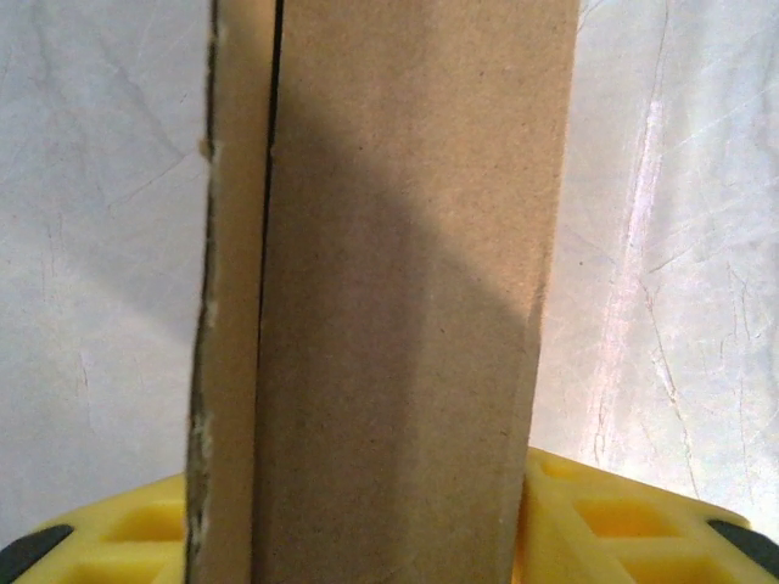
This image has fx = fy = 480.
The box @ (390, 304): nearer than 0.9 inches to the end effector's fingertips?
no
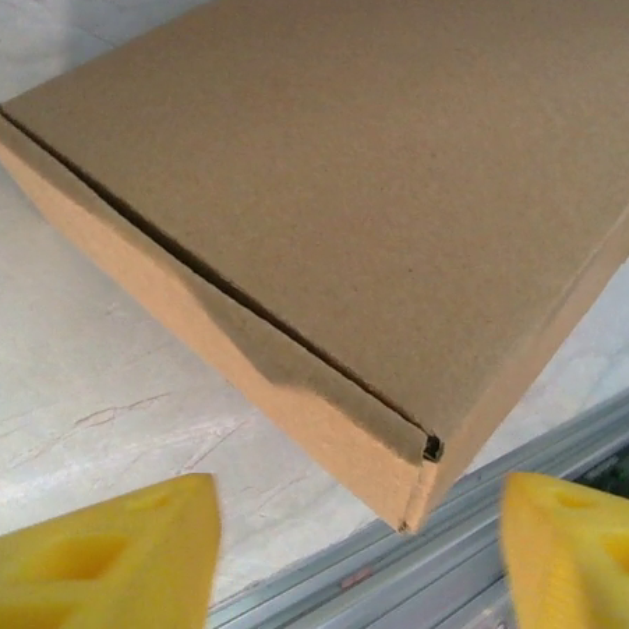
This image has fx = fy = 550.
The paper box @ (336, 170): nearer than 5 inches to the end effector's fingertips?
yes
